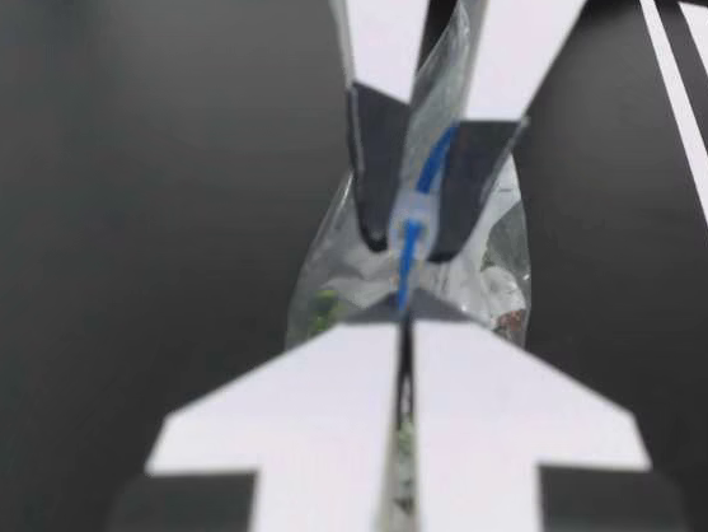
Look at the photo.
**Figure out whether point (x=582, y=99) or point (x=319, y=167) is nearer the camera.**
Point (x=319, y=167)

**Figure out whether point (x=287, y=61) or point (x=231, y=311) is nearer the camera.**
Point (x=231, y=311)

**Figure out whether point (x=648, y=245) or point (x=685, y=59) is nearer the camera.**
Point (x=648, y=245)

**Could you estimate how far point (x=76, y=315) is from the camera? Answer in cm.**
About 33.8 centimeters

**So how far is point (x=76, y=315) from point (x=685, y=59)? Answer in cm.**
About 38.4 centimeters

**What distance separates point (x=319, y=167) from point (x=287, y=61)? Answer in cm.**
About 9.7 centimeters

